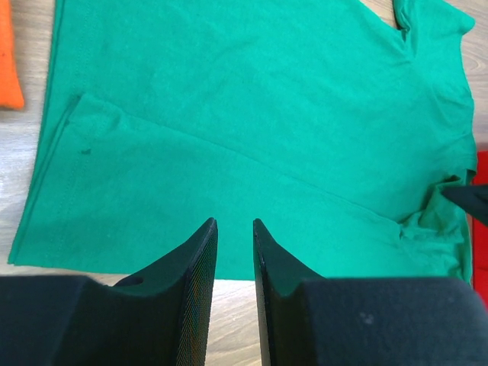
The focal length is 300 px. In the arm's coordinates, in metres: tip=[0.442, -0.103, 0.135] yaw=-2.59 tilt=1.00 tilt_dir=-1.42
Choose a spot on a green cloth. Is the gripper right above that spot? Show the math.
Green cloth: pixel (309, 117)
Where the gripper would land: (167, 210)
Offset right in the picture ≈ 0.153 m
Offset up in the picture ≈ 0.094 m
Picture right, in the arm's axes = (cos(yaw), sin(yaw)) = (cos(-2.59), sin(-2.59)) = (-0.852, -0.524)
Picture up, in the arm's axes = (-sin(yaw), cos(yaw)) = (0.524, -0.852)
Move = offset right * picture right + offset up * picture up = 0.153 * (-0.852, -0.524) + 0.094 * (0.524, -0.852) = (-0.081, -0.160) m
New position = tip + move = (0.442, -0.103) + (-0.081, -0.160) = (0.361, -0.263) m
Distance to move = sqrt((-0.081)^2 + (-0.160)^2) = 0.179 m
Lined up (within 0.02 m)? 0.179 >= 0.02, so no
